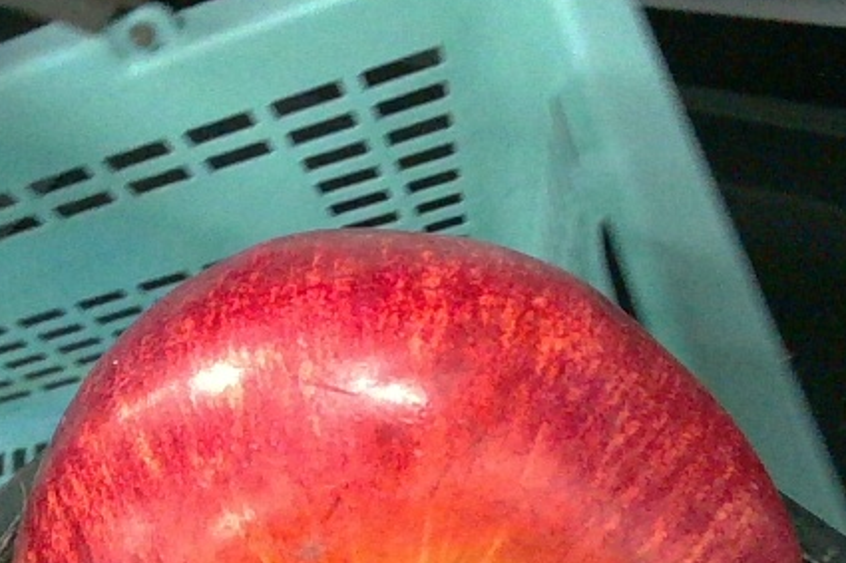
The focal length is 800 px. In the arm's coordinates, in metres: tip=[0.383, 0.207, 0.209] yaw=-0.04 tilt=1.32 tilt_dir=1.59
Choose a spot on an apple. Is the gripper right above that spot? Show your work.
Apple: pixel (387, 502)
Going straight down, the gripper lands at: (381, 475)
Gap right in the picture ≈ 0.005 m
Gap up in the picture ≈ -0.023 m
Picture right, in the arm's axes = (cos(yaw), sin(yaw)) = (cos(-0.04), sin(-0.04)) = (0.999, -0.040)
Picture up, in the arm's axes = (-sin(yaw), cos(yaw)) = (0.040, 0.999)
Move = gap right · picture right + gap up · picture up = 0.005 · (0.999, -0.040) + (-0.023) · (0.040, 0.999) = (0.004, -0.023) m
Target = tip + move = (0.383, 0.207) + (0.004, -0.023) = (0.387, 0.184) m
Length of the move = √(0.004² + (-0.023)²) = 0.023 m
Lined up (within 0.02 m)? 0.023 ≥ 0.02, so no
